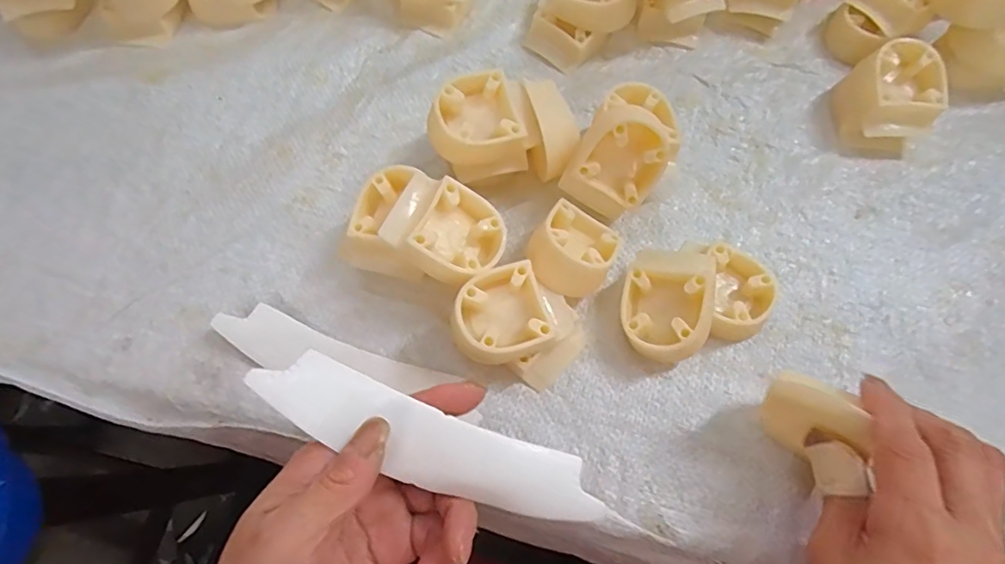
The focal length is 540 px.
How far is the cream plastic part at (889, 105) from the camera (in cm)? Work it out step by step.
Edge pixels: (895, 38), (895, 158)
Real size ≈ 7.8 cm
Size in pixels = 158 − 38 = 120 px
Depth = focal length × real size / size in pixels = 540 × 7.8 / 120 = 35.1 cm
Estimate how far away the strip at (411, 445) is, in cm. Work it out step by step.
Edge pixels: (248, 372), (606, 516)
Real size ≈ 16.4 cm
Size in pixels = √((606 − 248)² + (516 − 372)²) = 386 px
Depth = focal length × real size / size in pixels = 540 × 16.4 / 386 = 22.9 cm
